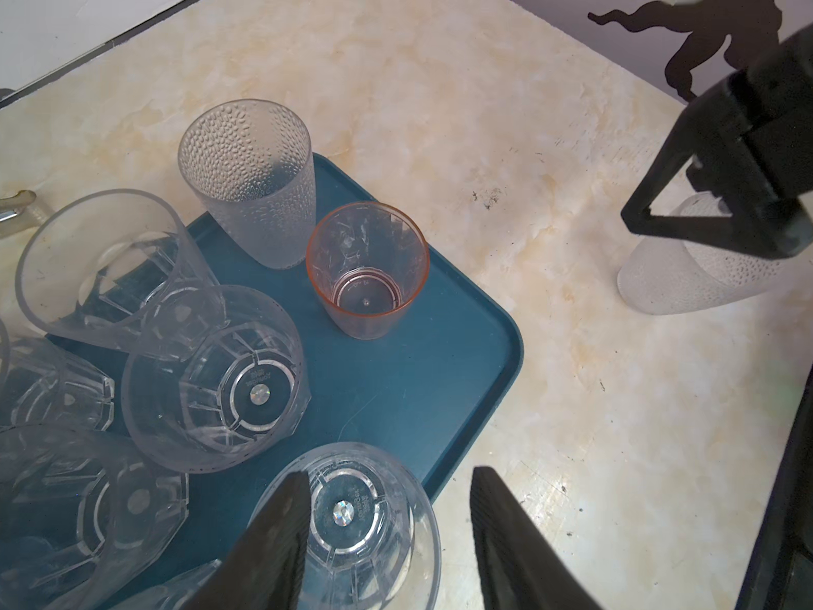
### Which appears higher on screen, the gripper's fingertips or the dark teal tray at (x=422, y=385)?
The dark teal tray at (x=422, y=385)

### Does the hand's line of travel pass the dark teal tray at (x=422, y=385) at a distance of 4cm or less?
No

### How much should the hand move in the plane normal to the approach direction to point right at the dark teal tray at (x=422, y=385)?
2.8cm to the right and 8.5cm down

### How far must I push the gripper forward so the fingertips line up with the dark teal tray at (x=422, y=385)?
Around 14.1cm

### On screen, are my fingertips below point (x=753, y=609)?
No

